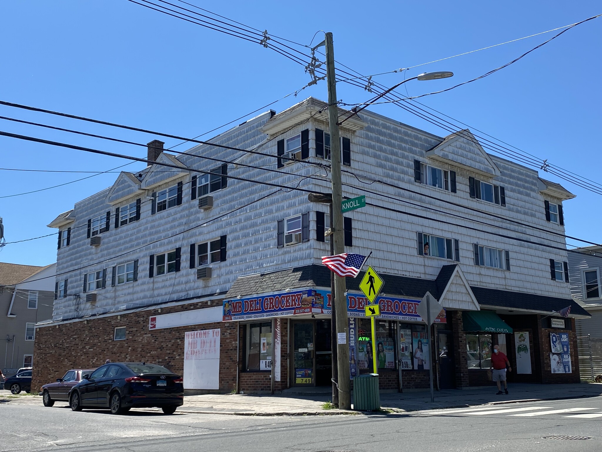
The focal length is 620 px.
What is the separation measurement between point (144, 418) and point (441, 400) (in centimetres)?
895

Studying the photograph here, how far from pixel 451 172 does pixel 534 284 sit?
7.41 meters

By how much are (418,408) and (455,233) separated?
11369 millimetres

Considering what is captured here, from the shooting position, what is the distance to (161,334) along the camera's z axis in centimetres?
2725

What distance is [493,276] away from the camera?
90.4 feet

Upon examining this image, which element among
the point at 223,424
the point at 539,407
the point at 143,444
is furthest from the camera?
the point at 539,407

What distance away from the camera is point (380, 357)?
72.2 feet

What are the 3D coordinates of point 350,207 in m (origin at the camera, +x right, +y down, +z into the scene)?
(1.30, -0.50, 16.25)

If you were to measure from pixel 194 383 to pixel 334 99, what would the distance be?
13.5m

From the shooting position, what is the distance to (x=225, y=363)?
2314cm

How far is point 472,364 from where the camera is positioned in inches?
1029

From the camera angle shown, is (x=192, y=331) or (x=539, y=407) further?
(x=192, y=331)

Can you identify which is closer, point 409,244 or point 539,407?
point 539,407

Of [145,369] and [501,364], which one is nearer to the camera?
[145,369]

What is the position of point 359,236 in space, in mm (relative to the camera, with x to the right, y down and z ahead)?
(2115, 376, 22297)

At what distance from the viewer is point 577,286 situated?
39812 millimetres

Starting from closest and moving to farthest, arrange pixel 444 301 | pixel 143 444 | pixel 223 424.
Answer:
pixel 143 444 → pixel 223 424 → pixel 444 301

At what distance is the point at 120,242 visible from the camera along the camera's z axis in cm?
3203

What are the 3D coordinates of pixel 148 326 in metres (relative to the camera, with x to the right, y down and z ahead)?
(-6.97, 4.57, 28.20)

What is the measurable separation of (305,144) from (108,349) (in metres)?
16.2

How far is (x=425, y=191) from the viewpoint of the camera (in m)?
25.5

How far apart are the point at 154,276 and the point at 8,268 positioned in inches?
1329

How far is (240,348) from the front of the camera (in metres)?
22.6
